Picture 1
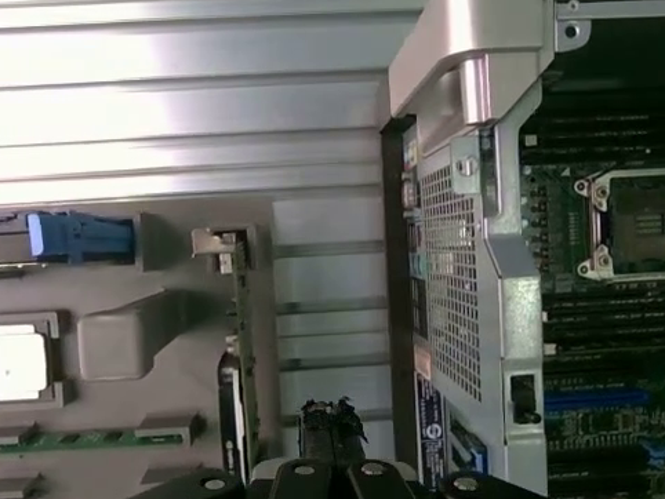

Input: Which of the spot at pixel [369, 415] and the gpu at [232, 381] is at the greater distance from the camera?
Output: The spot at pixel [369, 415] is further.
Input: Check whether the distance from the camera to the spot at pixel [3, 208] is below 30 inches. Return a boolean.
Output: True
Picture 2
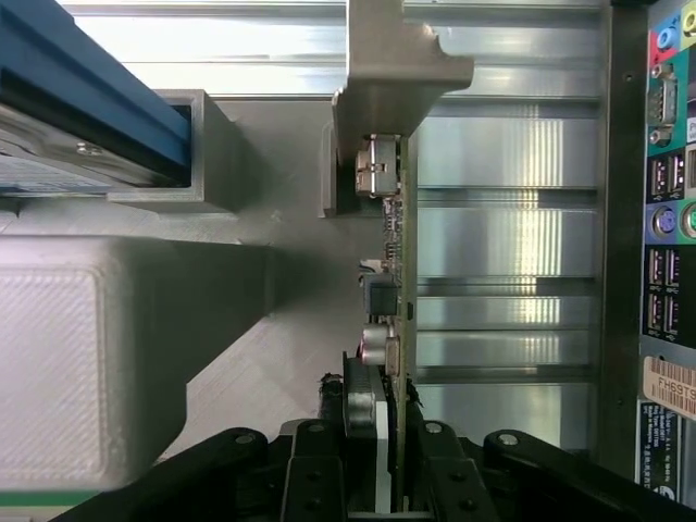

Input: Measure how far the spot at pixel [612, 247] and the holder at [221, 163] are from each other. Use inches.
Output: Looks like 6 inches.
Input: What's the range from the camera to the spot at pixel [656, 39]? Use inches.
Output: It's roughly 7 inches from the lens.
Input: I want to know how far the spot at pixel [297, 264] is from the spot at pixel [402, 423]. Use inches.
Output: Approximately 4 inches.
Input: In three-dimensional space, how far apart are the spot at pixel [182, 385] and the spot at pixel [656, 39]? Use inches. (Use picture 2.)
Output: I get 8 inches.
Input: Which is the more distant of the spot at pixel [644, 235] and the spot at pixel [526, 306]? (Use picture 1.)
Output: The spot at pixel [644, 235] lies farther out.
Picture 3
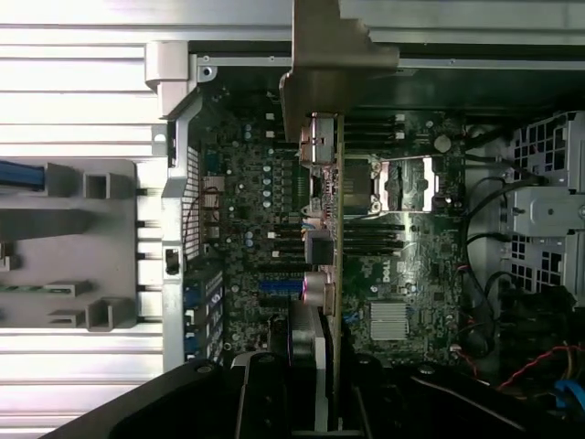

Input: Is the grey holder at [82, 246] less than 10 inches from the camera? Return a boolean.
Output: False
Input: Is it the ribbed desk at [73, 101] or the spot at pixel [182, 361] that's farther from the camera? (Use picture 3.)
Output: The farther one is the ribbed desk at [73, 101].
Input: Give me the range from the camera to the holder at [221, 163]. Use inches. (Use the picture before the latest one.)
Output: 6 inches, roughly.
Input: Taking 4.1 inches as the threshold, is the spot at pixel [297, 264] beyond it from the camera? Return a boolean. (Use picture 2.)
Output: True
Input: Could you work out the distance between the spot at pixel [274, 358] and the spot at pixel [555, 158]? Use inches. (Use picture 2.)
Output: That's roughly 6 inches.
